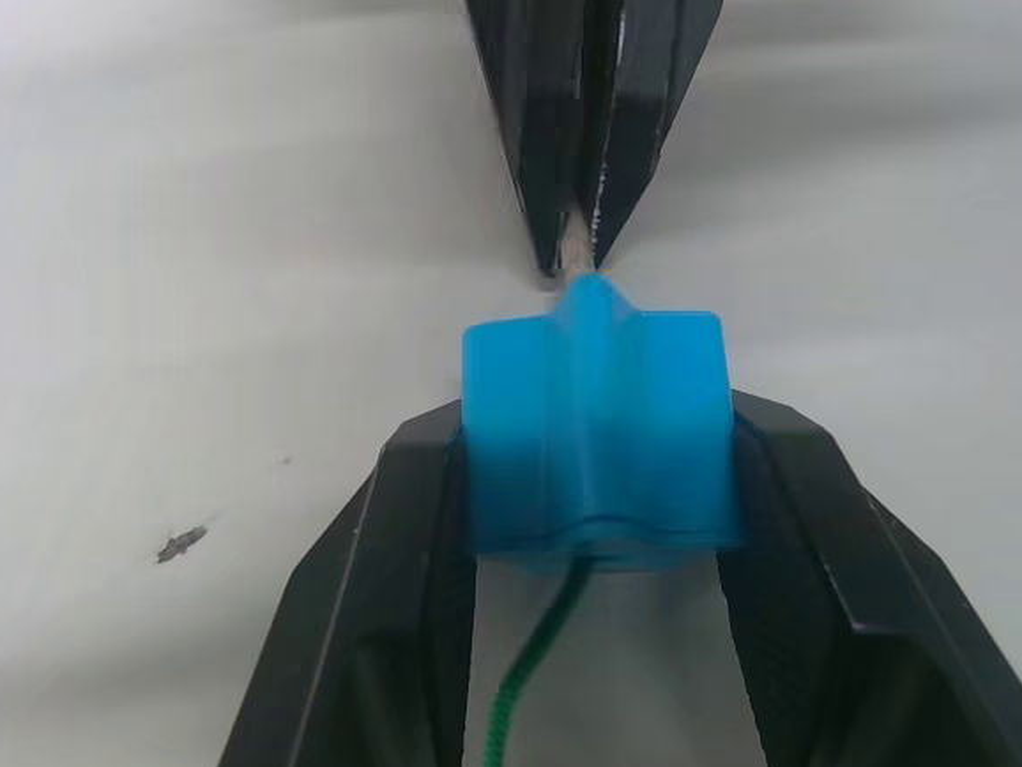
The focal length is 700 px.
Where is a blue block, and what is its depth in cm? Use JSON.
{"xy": [598, 407], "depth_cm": 7.7}
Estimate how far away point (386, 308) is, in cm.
10.9
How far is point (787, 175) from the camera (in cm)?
11.3
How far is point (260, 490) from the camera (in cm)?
10.0
